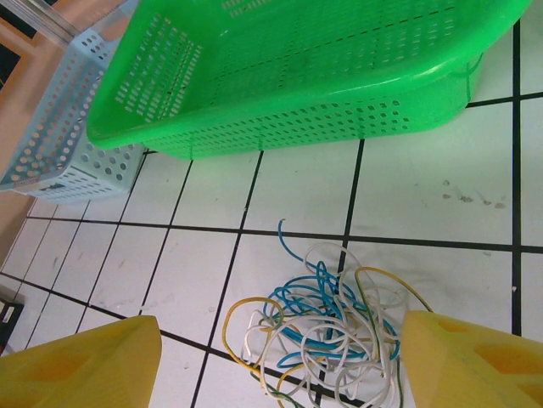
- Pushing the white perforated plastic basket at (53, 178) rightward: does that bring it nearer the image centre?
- yes
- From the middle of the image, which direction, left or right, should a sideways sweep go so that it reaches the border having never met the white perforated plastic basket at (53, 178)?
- right
